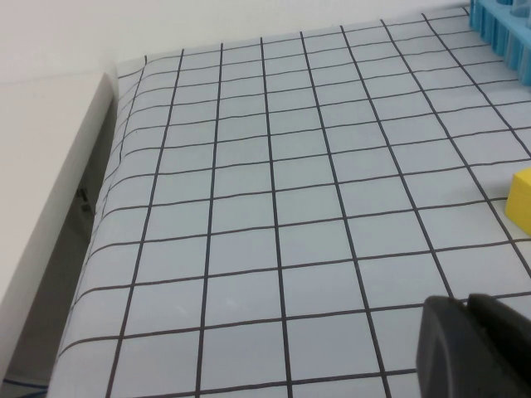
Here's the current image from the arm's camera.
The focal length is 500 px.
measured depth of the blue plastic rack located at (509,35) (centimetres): 46.3
